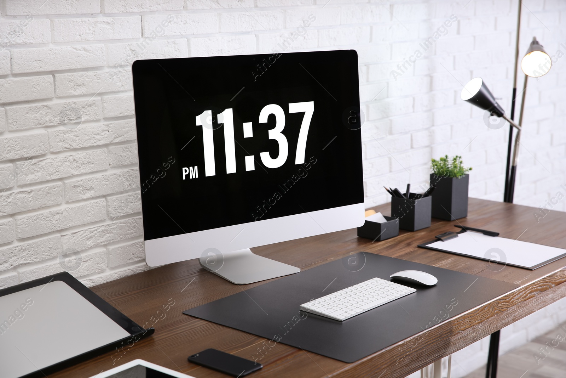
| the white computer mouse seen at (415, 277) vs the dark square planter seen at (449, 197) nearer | The white computer mouse. |
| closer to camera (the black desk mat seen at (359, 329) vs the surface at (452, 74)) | The black desk mat seen at (359, 329). |
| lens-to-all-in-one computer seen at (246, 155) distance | 199 centimetres. |
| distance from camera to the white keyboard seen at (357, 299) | 181 centimetres. |
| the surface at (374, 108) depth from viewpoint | 262 centimetres. |
